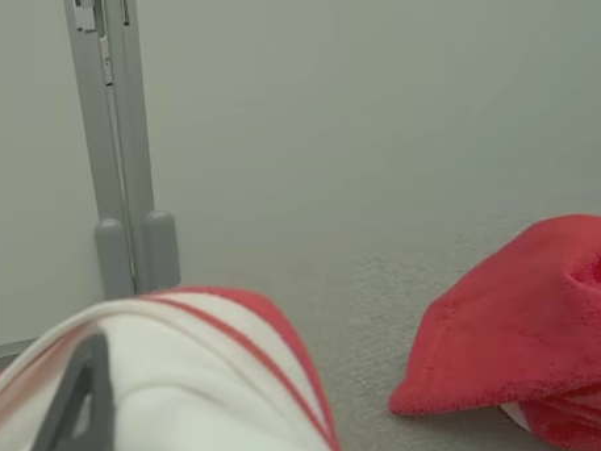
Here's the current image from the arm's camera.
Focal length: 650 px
Operator: How far away does the point at (x=413, y=356) sit from the point where this was shot?
A. 52.1 cm B. 33.4 cm C. 127.0 cm D. 81.4 cm
Robot: B
Operator: What's the distance to the point at (x=339, y=133) from the camera position?
A. 183.2 cm B. 89.4 cm
Robot: B
Operator: what is distance between the point at (x=218, y=204) and the point at (x=421, y=329)
A. 29.0 cm B. 55.3 cm
Robot: B
Operator: Can you tell how much farther the camera is from the point at (x=212, y=121) than from the point at (x=421, y=329)?
A. 47.6 cm B. 92.1 cm C. 178.3 cm
Robot: A
